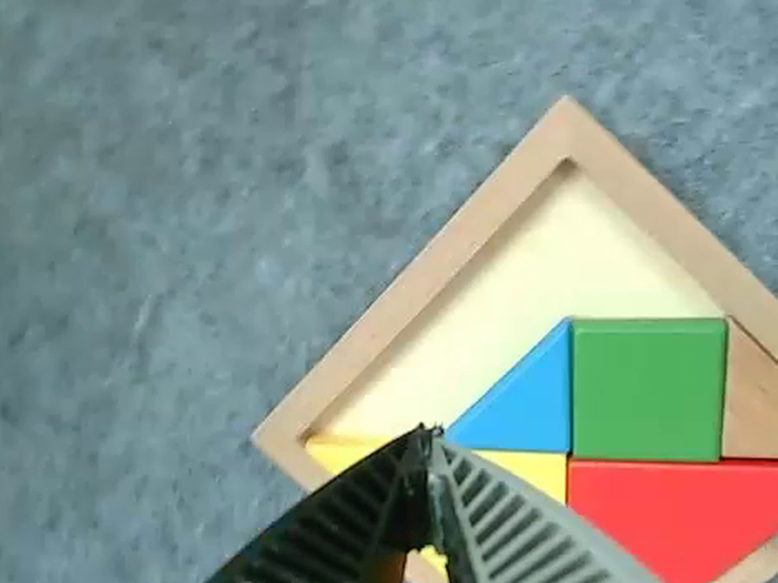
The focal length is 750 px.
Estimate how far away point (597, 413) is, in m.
0.184
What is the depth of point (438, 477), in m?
0.119
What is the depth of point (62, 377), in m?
0.212
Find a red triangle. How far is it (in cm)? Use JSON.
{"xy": [688, 520], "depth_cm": 18.9}
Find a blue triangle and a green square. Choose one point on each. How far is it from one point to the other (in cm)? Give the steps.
Blue triangle: pixel (525, 412), depth ≈ 18.7 cm
Green square: pixel (647, 375), depth ≈ 18.0 cm
Gap in the image plane ≈ 3.0 cm
Depth gap = 18.7 − 18.0 = 0.7 cm
Total distance = √(gap in the image plane² + depth gap²) = √(3.0² + 0.7²) = 3.1 cm
